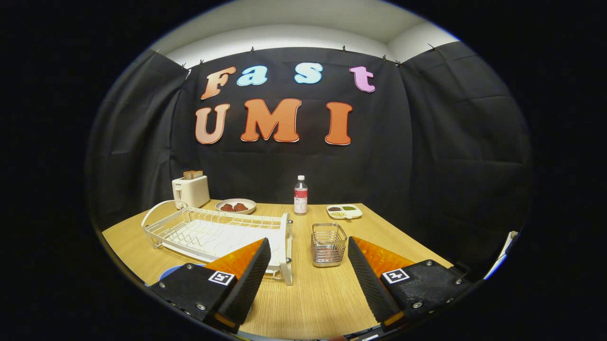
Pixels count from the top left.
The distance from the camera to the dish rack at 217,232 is 408 mm.
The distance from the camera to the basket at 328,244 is 277 mm.
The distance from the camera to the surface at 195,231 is 382 mm.
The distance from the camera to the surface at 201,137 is 827 mm.
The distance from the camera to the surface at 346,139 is 864 mm.
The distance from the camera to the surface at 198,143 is 832 mm.
